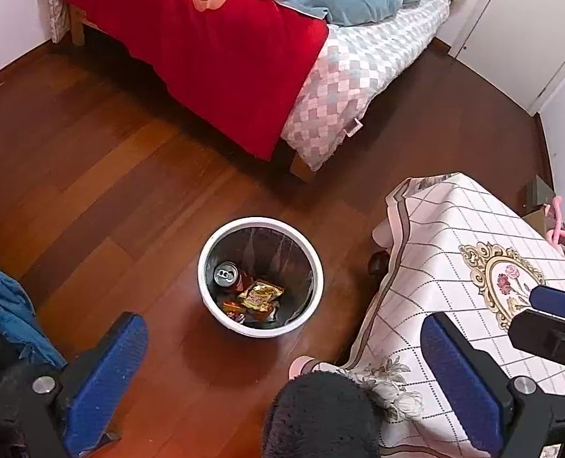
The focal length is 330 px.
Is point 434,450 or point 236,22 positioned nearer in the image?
point 434,450

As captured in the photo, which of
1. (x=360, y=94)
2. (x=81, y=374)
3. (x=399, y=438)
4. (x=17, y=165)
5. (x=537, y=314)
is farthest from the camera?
(x=17, y=165)

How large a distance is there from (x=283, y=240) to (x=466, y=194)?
41.9 cm

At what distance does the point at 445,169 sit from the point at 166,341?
1.322 metres

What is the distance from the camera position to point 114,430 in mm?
620

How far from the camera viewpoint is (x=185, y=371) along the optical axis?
29.25 inches

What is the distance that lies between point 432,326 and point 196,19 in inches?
39.40

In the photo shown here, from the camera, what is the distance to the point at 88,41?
1.280 m

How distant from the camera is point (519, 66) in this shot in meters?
1.916

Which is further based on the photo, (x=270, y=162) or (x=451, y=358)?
(x=270, y=162)

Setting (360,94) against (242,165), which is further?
(242,165)

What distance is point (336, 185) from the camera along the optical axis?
1.154 meters

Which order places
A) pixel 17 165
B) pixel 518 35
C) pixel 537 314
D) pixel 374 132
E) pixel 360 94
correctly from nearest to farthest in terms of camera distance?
pixel 537 314 < pixel 360 94 < pixel 17 165 < pixel 374 132 < pixel 518 35

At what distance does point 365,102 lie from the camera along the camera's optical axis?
764 mm

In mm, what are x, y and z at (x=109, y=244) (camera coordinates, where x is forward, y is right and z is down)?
(854, -491, 47)

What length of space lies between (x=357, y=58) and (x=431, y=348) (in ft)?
2.651

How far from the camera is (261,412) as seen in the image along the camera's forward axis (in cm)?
73.6

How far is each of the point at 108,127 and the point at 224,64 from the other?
51.6cm

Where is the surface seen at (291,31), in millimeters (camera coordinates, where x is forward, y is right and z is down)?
(745, 25, -506)

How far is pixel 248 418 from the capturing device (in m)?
0.721

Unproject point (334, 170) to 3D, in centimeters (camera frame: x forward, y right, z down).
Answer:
(119.4, 18.9, -21.4)

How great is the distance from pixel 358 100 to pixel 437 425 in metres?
0.709

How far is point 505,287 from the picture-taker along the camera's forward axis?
55.1cm
